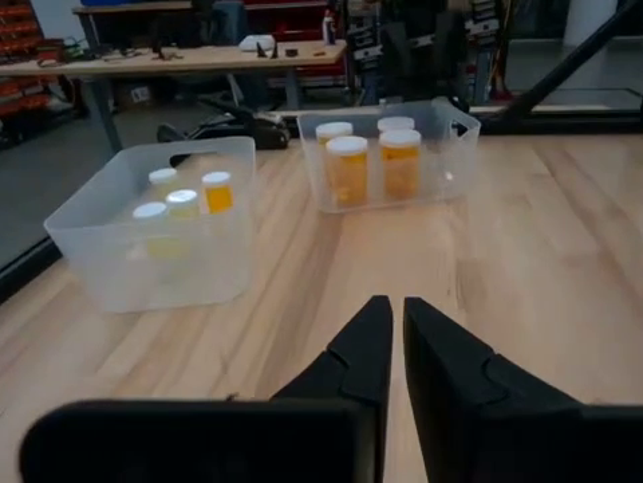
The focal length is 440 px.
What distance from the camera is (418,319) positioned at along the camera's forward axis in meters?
0.088

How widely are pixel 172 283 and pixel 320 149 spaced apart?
239 millimetres

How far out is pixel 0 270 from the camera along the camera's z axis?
42.0cm

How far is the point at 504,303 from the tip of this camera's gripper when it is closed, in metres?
0.263

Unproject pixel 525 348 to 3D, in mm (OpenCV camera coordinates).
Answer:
(145, 76, 294)

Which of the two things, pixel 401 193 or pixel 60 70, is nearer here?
pixel 401 193

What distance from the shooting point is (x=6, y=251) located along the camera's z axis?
7.645 feet

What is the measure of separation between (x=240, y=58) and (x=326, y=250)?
2100mm

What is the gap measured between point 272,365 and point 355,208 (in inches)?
9.40

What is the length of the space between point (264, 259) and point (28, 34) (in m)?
4.489

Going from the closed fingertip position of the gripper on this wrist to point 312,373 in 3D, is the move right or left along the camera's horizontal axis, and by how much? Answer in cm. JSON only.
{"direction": "left", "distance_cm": 2.2}

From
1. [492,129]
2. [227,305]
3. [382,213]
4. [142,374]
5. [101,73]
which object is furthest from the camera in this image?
[101,73]

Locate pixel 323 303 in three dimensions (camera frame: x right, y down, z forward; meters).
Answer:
(0.002, 0.051, 0.358)

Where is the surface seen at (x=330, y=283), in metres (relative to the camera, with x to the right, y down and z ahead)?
(0.009, 0.037, 0.381)

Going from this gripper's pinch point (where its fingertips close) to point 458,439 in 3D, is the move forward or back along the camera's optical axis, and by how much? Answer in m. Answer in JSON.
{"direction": "back", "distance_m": 0.043}

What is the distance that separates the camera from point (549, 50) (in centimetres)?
482.9

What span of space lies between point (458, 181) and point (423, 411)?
1.465 feet

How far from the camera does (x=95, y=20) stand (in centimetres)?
404.9

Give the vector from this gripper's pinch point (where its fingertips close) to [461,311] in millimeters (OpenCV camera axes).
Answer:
(90, 36, 226)

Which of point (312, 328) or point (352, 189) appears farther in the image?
point (352, 189)

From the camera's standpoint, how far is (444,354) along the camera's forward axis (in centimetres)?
7.2

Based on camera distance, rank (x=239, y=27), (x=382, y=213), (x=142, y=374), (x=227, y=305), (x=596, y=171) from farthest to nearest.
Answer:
(x=239, y=27), (x=596, y=171), (x=382, y=213), (x=227, y=305), (x=142, y=374)

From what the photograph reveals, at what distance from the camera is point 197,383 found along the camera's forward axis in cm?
29.9

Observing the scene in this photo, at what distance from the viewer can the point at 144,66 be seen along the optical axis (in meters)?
2.216

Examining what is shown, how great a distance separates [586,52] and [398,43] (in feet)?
1.086

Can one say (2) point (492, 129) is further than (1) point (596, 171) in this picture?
Yes

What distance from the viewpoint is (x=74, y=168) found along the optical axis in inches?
131.30
